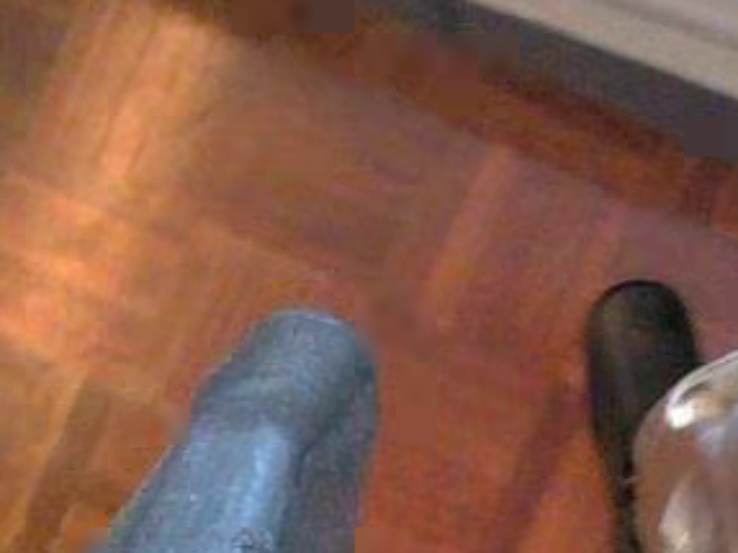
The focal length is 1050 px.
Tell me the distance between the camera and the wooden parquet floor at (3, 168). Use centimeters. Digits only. 73.4
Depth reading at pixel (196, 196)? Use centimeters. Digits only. 70.5
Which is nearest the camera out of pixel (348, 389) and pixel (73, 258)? pixel (348, 389)
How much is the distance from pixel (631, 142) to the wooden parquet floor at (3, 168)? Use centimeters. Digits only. 41.9
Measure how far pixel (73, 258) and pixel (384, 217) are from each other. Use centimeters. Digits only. 21.1
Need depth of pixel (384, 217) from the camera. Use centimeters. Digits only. 68.2
